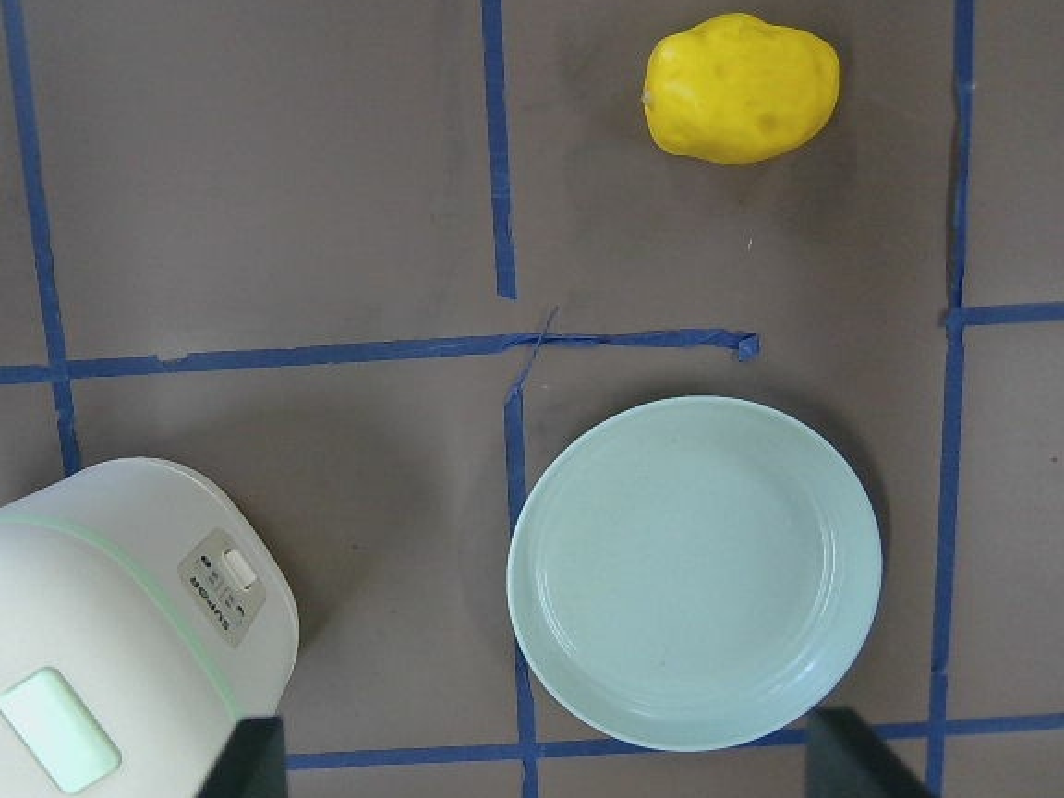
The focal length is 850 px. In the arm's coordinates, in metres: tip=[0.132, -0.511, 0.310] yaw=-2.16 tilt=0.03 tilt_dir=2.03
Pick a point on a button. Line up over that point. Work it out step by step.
Button: pixel (241, 569)
Spot straight below the gripper: (509, 458)
Gap right in the picture ≈ -0.128 m
Gap up in the picture ≈ -0.039 m
Picture right, in the arm's axes = (cos(yaw), sin(yaw)) = (cos(-2.16), sin(-2.16)) = (-0.556, -0.831)
Picture up, in the arm's axes = (-sin(yaw), cos(yaw)) = (0.831, -0.556)
Move = gap right * picture right + gap up * picture up = -0.128 * (-0.556, -0.831) + (-0.039) * (0.831, -0.556) = (0.039, 0.128) m
New position = tip + move = (0.132, -0.511) + (0.039, 0.128) = (0.171, -0.383) m
Distance to move = sqrt(0.039^2 + 0.128^2) = 0.134 m
Lined up to begin with (within 0.02 m)? 0.134 >= 0.02, so no
